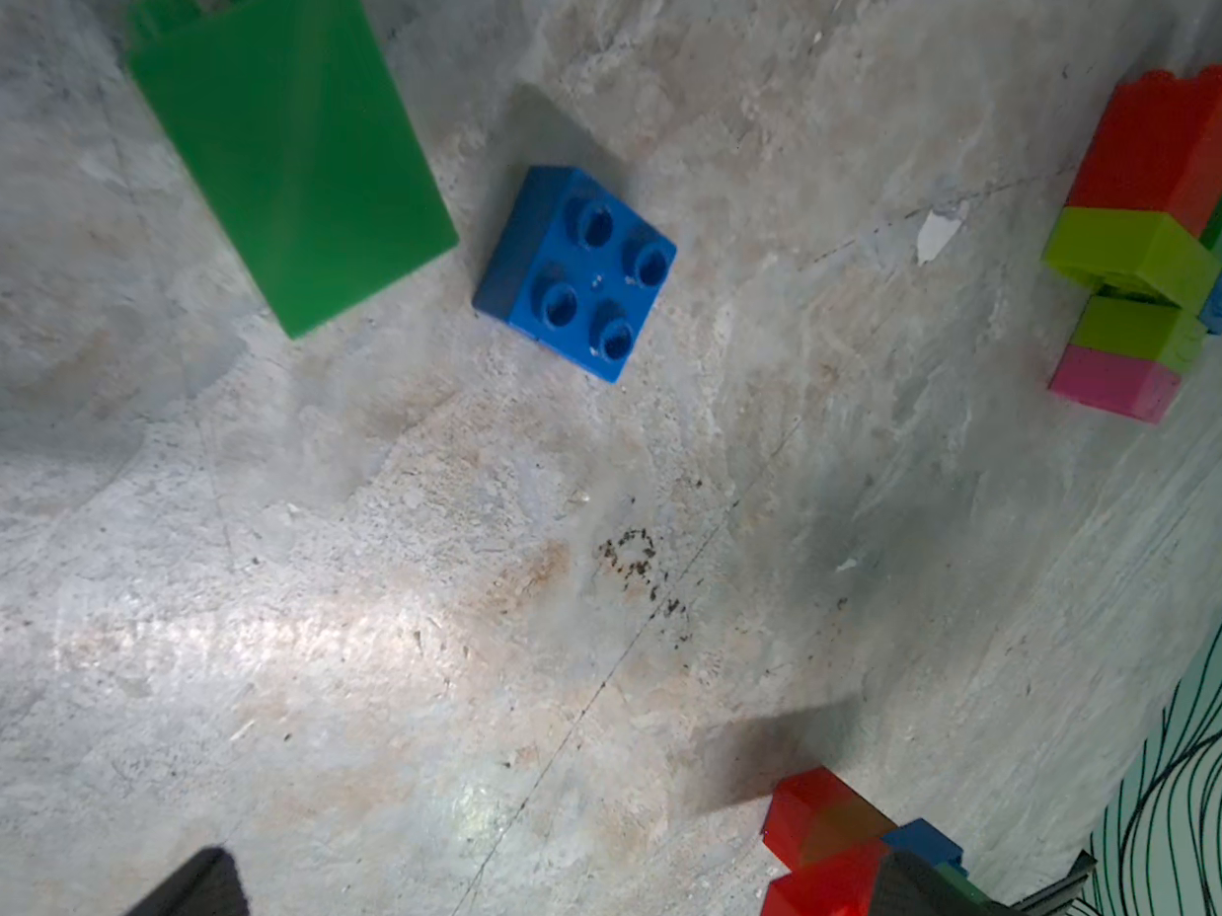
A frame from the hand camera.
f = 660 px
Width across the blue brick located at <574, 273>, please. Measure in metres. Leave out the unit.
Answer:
0.036
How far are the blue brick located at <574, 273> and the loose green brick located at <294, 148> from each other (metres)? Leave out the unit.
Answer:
0.060
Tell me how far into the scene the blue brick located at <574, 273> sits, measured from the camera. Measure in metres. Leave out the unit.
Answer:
0.138
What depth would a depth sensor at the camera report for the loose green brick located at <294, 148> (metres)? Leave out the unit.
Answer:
0.096
